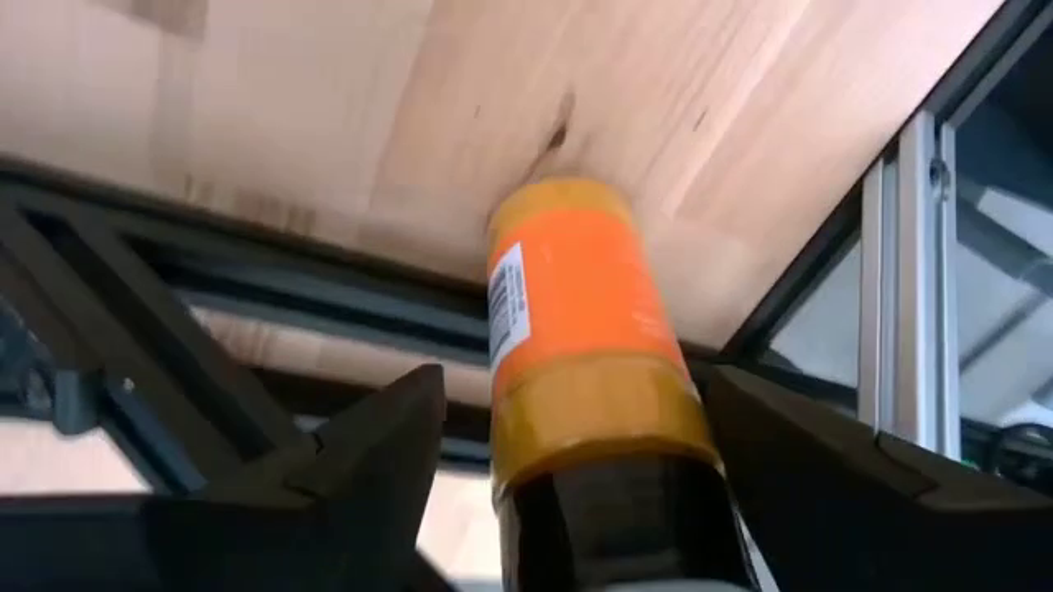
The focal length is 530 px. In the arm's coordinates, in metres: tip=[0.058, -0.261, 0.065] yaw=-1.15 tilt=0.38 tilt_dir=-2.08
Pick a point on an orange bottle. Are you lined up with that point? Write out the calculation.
Orange bottle: pixel (586, 336)
Spot straight below the gripper: (580, 394)
Gap right in the image ≈ 0.002 m
Gap up in the image ≈ 0.011 m
Image right, in the arm's axes = (cos(yaw), sin(yaw)) = (cos(-1.15), sin(-1.15)) = (0.408, -0.913)
Image up, in the arm's axes = (-sin(yaw), cos(yaw)) = (0.913, 0.408)
Move = gap right × image right + gap up × image up = 0.002 × (0.408, -0.913) + 0.011 × (0.913, 0.408) = (0.011, 0.003) m
New position = tip + move = (0.058, -0.261) + (0.011, 0.003) = (0.069, -0.258) m
Distance to move = √(0.011² + 0.003²) = 0.011 m
Lined up (within 0.02 m)? 0.011 < 0.02, so yes
